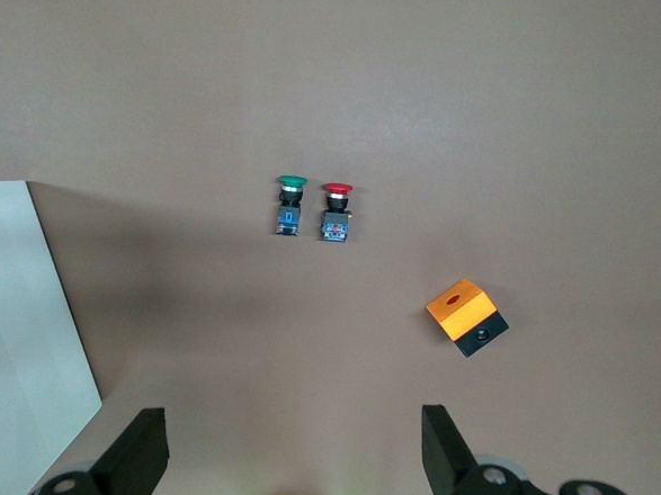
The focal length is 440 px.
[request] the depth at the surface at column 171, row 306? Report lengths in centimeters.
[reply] 63.6 cm
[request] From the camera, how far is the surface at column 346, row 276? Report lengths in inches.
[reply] 25.1 in
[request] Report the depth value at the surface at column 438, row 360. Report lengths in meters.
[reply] 0.667 m
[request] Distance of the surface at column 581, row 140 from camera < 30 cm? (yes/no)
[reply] no
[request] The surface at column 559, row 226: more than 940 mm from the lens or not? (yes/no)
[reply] no
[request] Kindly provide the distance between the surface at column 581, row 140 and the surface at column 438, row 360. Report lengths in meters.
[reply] 0.377 m
